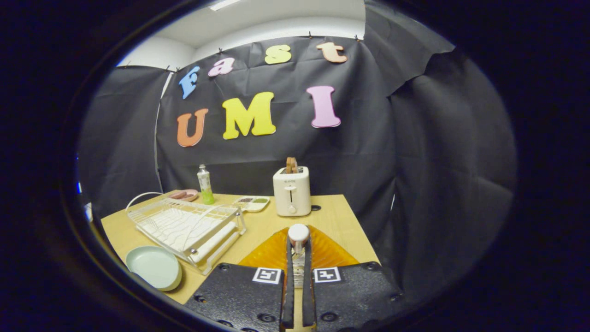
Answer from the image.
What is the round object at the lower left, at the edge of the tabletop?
A pale green dish
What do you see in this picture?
A gripper reaches over a wooden table with a white toaster, a rack, a bottle and a pale round dish, in front of black curtains with colourful letters.
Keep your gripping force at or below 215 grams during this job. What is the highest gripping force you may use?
215 grams
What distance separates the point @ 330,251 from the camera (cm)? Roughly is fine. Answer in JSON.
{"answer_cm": 9}
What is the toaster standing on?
The toaster is standing on a wooden table.
